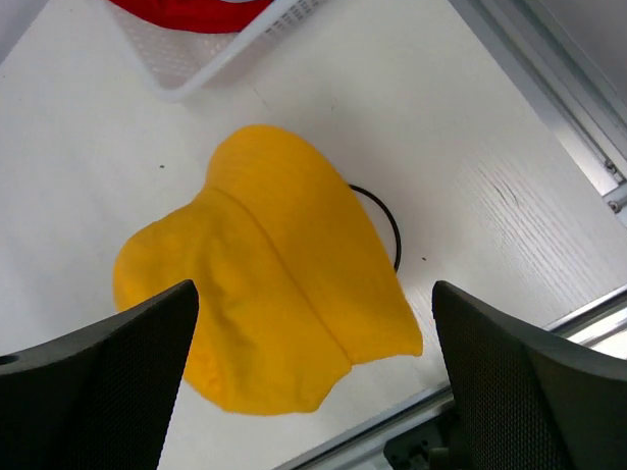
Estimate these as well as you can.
I'd like to know which is nearer the camera: the spot at [5, 240] or the spot at [133, 434].
Answer: the spot at [133, 434]
What's the depth of the spot at [472, 166] in this frame? A rough figure will do.
Answer: roughly 403 mm
Given the spot at [541, 354] and the spot at [413, 192], return the one closer to the camera.
Answer: the spot at [541, 354]
Tell me the distance between the spot at [472, 166] and the spot at [461, 143]. A rough figure will do.
Answer: roughly 27 mm
Find the depth of the spot at [461, 143]. A rough figure will do.
Answer: roughly 404 mm
Tell me the distance from the viewpoint to the spot at [415, 111]. A rough figure will do.
Answer: roughly 416 mm
